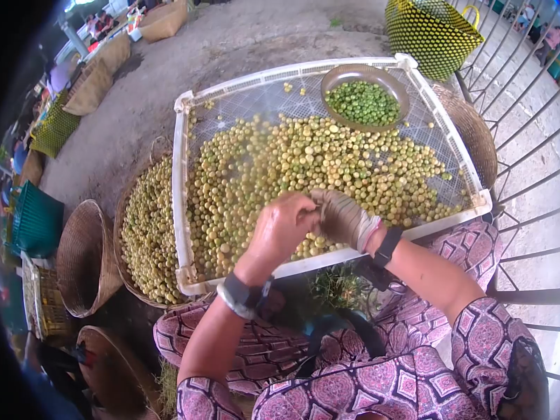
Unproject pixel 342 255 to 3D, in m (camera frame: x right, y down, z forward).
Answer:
(0.123, 0.090, 0.407)

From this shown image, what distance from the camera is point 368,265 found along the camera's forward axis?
12.40 inches

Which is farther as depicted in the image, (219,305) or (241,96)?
(241,96)

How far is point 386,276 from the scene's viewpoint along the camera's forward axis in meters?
0.312

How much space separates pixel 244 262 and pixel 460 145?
634 mm

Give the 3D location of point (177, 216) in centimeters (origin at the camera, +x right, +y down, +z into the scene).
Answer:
(-25.2, 1.3, 48.3)

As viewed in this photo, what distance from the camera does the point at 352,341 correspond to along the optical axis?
0.321 meters

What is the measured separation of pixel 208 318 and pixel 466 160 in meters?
0.702

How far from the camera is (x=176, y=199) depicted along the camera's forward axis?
0.496 metres

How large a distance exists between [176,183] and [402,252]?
52.5 cm

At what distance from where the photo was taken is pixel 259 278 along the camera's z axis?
27.6 centimetres

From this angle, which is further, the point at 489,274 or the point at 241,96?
the point at 241,96

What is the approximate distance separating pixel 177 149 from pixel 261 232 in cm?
40.5

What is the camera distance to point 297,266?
16.14 inches

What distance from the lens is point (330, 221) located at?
1.186 feet

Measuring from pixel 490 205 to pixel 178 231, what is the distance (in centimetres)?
80.0

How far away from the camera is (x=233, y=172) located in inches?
21.16

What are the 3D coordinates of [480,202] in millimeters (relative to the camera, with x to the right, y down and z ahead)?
(533, -29, 389)

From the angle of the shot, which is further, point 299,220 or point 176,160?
point 176,160

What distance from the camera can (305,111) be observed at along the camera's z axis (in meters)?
0.555

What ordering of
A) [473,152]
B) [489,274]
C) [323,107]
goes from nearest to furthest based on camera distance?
[489,274] → [323,107] → [473,152]

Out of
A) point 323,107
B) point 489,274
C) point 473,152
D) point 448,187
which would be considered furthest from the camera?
point 473,152

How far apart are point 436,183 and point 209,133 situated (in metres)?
0.648
